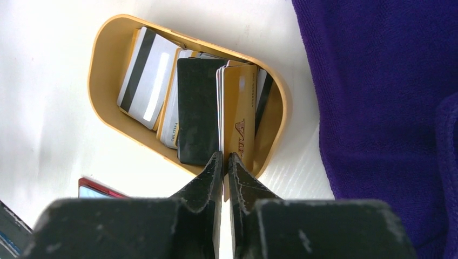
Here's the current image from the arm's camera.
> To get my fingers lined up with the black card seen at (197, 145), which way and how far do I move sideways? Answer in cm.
Best guess: 2.1 cm to the left.
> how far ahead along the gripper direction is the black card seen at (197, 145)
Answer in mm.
Around 22 mm forward.
